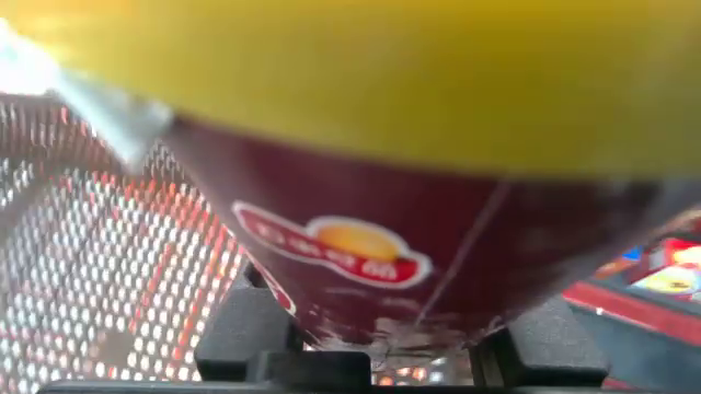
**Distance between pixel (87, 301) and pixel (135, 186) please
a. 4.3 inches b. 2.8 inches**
a

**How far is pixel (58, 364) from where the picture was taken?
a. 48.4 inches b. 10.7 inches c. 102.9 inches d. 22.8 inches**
b

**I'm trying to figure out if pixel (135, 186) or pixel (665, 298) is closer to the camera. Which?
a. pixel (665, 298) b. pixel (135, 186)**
b

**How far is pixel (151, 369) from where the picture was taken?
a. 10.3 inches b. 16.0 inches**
a

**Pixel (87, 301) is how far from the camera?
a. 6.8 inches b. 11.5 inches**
b

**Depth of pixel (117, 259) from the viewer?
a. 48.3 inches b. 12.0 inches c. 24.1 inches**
b

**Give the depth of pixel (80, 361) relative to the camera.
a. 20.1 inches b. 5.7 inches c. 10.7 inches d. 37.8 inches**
c

